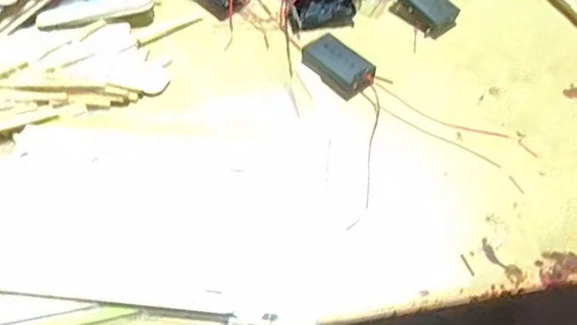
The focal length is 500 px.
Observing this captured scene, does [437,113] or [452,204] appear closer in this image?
[452,204]

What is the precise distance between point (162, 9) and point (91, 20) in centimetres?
6.4

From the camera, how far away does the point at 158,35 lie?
45.3 centimetres

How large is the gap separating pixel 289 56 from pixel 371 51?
0.236ft

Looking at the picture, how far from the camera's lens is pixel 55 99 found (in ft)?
1.303

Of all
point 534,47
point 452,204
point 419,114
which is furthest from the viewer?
point 534,47

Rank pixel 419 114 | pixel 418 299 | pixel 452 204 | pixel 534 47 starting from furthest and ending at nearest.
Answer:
pixel 534 47
pixel 419 114
pixel 452 204
pixel 418 299

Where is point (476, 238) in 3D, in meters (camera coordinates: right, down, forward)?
(0.127, 0.052, 0.339)

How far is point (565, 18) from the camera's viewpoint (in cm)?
45.8

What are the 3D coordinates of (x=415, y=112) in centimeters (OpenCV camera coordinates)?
(10.2, -4.0, 40.0)

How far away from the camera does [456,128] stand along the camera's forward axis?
15.40 inches

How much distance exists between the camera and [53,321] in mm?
306

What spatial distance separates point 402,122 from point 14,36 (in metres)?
0.346

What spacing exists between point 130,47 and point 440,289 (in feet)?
1.064

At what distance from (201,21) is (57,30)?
0.127 metres

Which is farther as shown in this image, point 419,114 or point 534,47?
point 534,47

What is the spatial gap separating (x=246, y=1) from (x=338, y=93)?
0.137m

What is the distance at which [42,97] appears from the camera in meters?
0.396

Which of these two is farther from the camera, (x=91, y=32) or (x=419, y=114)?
(x=91, y=32)

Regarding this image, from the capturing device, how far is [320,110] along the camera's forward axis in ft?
1.308

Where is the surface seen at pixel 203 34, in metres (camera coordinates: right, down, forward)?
(-0.077, -0.116, 0.452)

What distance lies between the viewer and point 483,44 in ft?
1.452

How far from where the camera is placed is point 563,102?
0.406 meters
